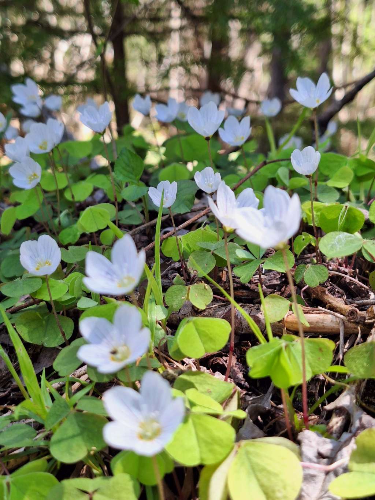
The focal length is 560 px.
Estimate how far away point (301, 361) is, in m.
0.173
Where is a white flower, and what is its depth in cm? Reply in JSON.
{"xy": [143, 415], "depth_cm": 14.8}
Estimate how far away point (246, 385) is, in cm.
20.3
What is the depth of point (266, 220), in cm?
16.7
